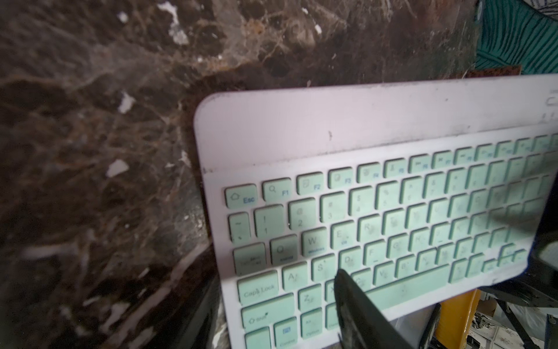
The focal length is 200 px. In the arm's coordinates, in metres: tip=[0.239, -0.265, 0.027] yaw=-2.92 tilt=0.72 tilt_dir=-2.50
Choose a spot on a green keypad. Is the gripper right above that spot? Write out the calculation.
Green keypad: at (332, 201)
Going straight down, the gripper lands at: (275, 280)
Offset right in the image: about 0.024 m
Offset up in the image: about 0.036 m
Image right, in the arm's axes = (cos(yaw), sin(yaw)) = (cos(-2.92), sin(-2.92)) = (-0.976, -0.220)
Image up, in the arm's axes = (-sin(yaw), cos(yaw)) = (0.220, -0.976)
Move = offset right * image right + offset up * image up = 0.024 * (-0.976, -0.220) + 0.036 * (0.220, -0.976) = (-0.016, -0.040) m
New position = tip + move = (0.239, -0.265) + (-0.016, -0.040) = (0.223, -0.305) m
Distance to move = sqrt((-0.016)^2 + (-0.040)^2) = 0.043 m
Lined up (within 0.02 m)? 0.043 >= 0.02, so no
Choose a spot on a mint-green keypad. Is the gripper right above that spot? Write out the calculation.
Mint-green keypad: at (309, 182)
Going straight down, the gripper lands at: (275, 280)
Offset right in the image: about 0.013 m
Offset up in the image: about 0.045 m
Image right, in the arm's axes = (cos(yaw), sin(yaw)) = (cos(-2.92), sin(-2.92)) = (-0.976, -0.220)
Image up, in the arm's axes = (-sin(yaw), cos(yaw)) = (0.220, -0.976)
Move = offset right * image right + offset up * image up = 0.013 * (-0.976, -0.220) + 0.045 * (0.220, -0.976) = (-0.003, -0.047) m
New position = tip + move = (0.239, -0.265) + (-0.003, -0.047) = (0.236, -0.312) m
Distance to move = sqrt((-0.003)^2 + (-0.047)^2) = 0.047 m
Lined up (within 0.02 m)? 0.047 >= 0.02, so no
